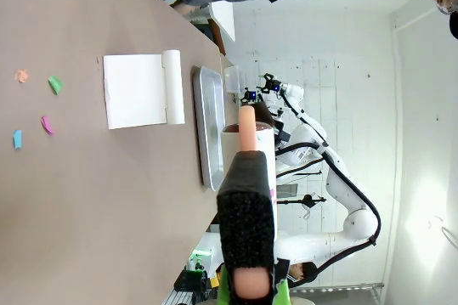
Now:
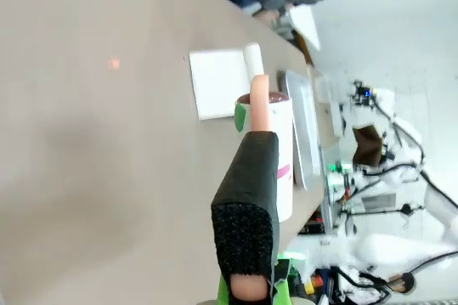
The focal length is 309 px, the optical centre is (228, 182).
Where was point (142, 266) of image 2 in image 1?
[55, 297]
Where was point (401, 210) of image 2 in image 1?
[302, 200]
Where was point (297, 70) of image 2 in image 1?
[212, 67]
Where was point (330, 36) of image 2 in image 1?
[246, 26]
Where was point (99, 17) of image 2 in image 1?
[11, 16]
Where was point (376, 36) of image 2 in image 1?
[293, 29]
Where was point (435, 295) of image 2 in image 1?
[337, 281]
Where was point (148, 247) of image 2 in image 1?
[59, 277]
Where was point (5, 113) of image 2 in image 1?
out of view
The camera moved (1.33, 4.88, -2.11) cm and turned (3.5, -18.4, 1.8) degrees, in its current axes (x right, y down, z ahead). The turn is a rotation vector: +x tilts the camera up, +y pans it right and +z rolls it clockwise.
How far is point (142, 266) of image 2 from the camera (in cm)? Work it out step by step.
Match in image 1: (55, 297)
Lens distortion: too large to triangulate
Depth by eye ≈ 32.9 cm
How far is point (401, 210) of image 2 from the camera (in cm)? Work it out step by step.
Match in image 1: (302, 200)
Lens distortion: too large to triangulate
Depth by eye ≈ 232.4 cm
